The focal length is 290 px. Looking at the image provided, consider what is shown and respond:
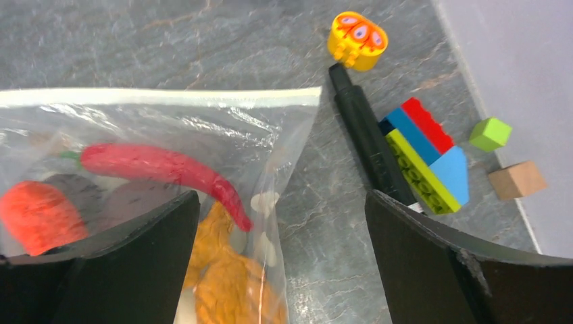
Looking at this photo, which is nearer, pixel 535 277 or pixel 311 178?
pixel 535 277

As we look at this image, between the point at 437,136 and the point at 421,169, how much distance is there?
1.55 inches

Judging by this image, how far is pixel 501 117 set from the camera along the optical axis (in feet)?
1.088

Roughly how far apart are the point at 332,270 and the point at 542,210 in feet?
0.776

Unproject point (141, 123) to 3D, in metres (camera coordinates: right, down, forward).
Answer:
(-0.151, -0.041, 0.305)

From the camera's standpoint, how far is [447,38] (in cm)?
35.5

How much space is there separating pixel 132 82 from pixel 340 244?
27.9 cm

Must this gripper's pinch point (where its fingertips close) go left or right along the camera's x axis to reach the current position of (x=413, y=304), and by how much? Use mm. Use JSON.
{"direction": "right", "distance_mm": 44}

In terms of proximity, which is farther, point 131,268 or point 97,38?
point 97,38

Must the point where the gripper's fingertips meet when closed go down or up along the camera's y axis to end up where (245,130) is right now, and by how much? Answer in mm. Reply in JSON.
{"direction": "up", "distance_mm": 51}

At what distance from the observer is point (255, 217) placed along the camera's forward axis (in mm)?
284

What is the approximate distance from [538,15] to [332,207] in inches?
10.83

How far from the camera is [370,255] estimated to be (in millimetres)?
287

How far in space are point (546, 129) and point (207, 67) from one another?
365 millimetres

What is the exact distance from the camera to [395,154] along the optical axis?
29.4 cm

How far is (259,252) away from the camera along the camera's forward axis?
0.277m

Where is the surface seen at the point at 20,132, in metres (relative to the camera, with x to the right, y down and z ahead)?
(-0.271, -0.031, 0.296)

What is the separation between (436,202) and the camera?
285mm

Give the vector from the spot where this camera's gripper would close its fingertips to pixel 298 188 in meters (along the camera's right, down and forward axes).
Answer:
(0.015, 0.009, 0.149)

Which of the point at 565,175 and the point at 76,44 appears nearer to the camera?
the point at 565,175

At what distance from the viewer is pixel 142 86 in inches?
12.46

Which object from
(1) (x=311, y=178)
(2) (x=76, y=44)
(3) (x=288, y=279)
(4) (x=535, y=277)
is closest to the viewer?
(4) (x=535, y=277)

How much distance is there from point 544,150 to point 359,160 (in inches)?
7.64

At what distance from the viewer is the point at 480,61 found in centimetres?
34.6

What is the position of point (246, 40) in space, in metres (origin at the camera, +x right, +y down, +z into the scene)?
(-0.045, -0.142, 0.337)

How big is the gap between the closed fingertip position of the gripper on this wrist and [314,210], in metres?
0.151

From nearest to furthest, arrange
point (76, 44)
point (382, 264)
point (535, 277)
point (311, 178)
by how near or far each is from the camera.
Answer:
1. point (535, 277)
2. point (382, 264)
3. point (311, 178)
4. point (76, 44)
